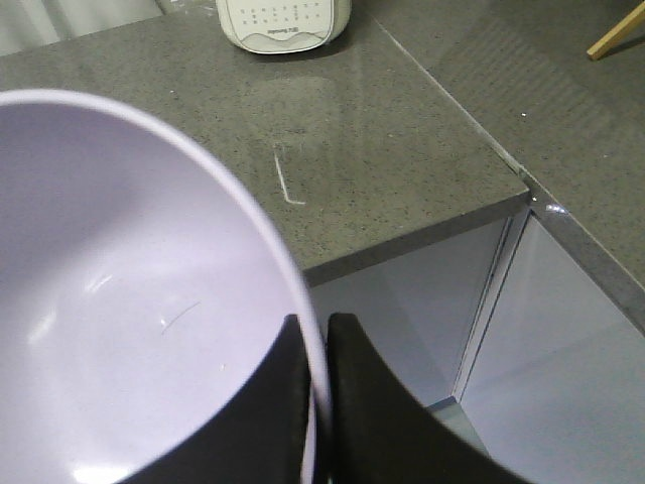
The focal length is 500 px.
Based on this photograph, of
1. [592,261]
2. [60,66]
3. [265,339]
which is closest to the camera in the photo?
[265,339]

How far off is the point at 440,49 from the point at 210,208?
69.7 cm

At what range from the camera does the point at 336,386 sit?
0.089m

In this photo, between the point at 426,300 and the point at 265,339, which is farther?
the point at 426,300

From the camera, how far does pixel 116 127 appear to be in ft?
0.401

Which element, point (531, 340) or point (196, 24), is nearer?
point (531, 340)

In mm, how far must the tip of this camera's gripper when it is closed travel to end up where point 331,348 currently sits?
22

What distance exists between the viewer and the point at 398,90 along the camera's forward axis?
0.694 metres

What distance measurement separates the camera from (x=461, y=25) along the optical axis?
79.1 centimetres

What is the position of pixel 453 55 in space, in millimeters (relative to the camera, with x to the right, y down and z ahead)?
(197, -251, 738)

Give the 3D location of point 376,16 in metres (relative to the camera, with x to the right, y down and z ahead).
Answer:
(0.094, -0.348, 0.831)

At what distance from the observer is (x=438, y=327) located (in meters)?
0.821

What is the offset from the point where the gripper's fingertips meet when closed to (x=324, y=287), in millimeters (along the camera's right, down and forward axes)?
(5, 44, 461)

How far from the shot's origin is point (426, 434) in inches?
2.73

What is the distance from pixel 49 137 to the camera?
12.5 cm

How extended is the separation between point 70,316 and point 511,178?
1.678ft

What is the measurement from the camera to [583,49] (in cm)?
71.6

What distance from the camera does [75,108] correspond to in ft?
0.376

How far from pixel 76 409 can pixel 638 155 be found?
2.031 ft

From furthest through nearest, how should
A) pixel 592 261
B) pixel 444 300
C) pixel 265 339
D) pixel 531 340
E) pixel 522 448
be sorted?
pixel 522 448 → pixel 444 300 → pixel 531 340 → pixel 592 261 → pixel 265 339

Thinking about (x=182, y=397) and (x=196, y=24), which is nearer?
(x=182, y=397)

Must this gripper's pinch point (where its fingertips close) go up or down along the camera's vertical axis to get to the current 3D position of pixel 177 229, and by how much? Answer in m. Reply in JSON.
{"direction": "up", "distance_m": 0.029}

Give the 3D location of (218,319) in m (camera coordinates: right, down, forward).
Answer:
(-0.031, 0.029, 0.153)

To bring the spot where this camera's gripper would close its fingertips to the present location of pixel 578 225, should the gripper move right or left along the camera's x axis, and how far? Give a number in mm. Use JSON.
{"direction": "right", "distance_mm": 268}

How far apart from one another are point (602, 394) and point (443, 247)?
0.249 m

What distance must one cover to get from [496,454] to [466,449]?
108.7 cm

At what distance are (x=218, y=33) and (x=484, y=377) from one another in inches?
30.49
